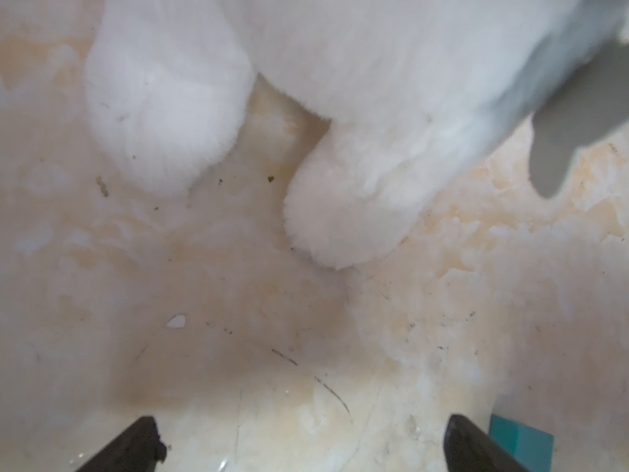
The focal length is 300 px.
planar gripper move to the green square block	right by 119 mm, down by 60 mm
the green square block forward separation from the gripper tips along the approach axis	36 mm
